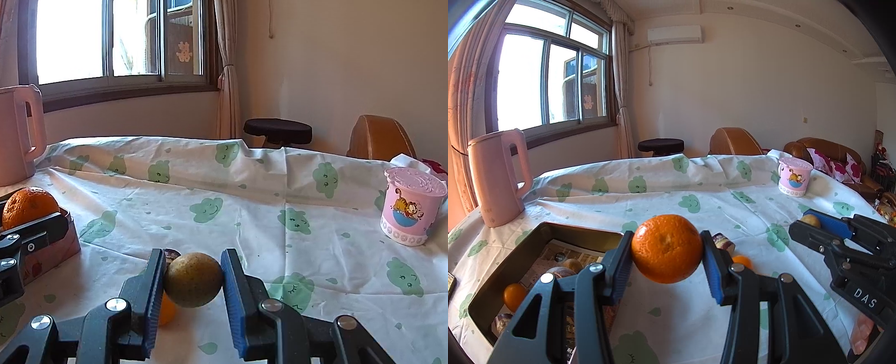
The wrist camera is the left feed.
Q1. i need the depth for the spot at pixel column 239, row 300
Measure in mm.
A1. 81 mm.

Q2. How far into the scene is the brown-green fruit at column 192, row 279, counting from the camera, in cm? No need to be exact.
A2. 10 cm.

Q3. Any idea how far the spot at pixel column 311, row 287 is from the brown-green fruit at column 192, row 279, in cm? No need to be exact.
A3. 16 cm.

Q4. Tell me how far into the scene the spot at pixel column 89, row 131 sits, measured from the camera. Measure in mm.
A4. 1316 mm.

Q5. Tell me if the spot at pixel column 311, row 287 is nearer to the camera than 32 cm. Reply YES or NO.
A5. YES.

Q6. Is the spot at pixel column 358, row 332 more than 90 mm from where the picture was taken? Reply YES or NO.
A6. NO.

